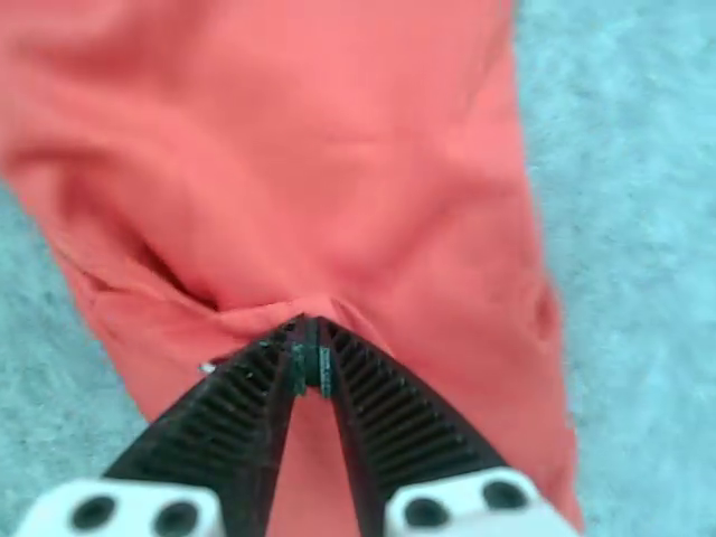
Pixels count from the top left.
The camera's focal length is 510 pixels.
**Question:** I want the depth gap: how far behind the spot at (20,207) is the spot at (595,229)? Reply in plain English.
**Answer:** The distance from the camera to the spot at (595,229) minus the distance to the spot at (20,207) comes out to 0.028 meters.

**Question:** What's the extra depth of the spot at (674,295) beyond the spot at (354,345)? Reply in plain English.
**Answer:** The depth gap between the spot at (354,345) and the farther spot at (674,295) is 0.053 meters.

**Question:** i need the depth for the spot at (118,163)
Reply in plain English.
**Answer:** The camera is separated from the spot at (118,163) by 0.132 meters.

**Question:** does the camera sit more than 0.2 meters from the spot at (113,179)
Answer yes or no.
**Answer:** no

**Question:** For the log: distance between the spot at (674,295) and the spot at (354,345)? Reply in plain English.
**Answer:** distance from the spot at (674,295) to the spot at (354,345) is roughly 0.120 meters

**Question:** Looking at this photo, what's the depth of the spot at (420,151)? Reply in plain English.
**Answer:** The spot at (420,151) lies at roughly 0.141 meters from the camera.

